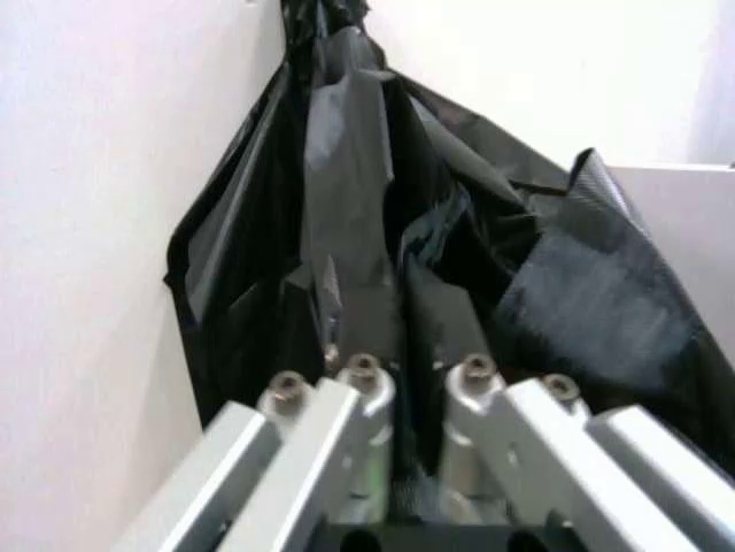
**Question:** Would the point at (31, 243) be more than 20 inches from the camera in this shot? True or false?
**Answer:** false

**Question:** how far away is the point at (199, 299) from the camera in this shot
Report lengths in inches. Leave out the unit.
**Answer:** 9.8

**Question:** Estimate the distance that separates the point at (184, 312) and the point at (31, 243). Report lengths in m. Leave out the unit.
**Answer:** 0.098

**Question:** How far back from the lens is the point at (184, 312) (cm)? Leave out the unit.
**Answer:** 28.8

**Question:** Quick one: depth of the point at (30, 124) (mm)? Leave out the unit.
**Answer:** 228

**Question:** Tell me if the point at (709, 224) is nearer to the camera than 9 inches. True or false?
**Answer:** false

